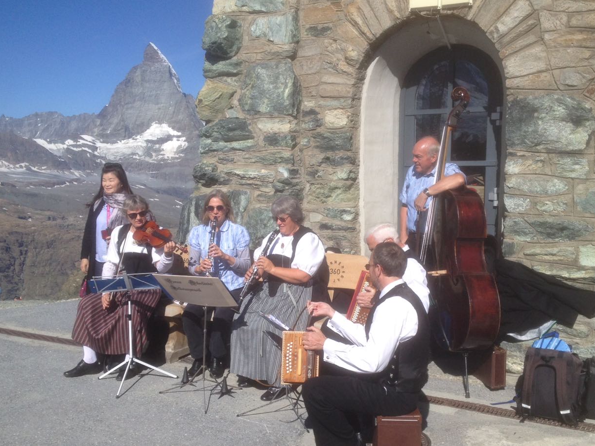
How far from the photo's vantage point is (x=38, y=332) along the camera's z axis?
21.8ft

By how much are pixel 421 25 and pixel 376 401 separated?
10.9 feet

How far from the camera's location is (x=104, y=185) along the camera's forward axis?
5400 millimetres

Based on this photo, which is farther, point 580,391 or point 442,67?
point 442,67

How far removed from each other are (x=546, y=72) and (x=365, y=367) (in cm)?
274

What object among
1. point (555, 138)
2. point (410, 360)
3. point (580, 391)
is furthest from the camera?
point (555, 138)

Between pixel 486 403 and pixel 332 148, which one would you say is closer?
pixel 486 403

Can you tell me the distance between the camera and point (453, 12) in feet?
16.4

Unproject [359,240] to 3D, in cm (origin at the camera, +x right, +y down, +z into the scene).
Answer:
(56, 16, 589)

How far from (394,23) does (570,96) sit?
151 cm

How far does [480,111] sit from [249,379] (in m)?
2.94

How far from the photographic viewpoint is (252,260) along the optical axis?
540 cm

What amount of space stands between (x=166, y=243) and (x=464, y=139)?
8.85 feet

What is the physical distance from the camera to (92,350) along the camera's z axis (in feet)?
16.9

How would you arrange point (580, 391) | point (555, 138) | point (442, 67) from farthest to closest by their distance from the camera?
point (442, 67), point (555, 138), point (580, 391)

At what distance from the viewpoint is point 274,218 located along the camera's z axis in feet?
15.2

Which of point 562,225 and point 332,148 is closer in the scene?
point 562,225

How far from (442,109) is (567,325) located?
7.16 ft

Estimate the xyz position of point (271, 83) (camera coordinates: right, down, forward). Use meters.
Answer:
(-0.23, -1.23, 5.85)

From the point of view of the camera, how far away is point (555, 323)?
4589 millimetres

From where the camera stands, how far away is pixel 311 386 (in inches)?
132

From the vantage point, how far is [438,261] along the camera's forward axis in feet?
14.3

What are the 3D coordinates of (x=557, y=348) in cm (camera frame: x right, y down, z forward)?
(171, 82, 428)
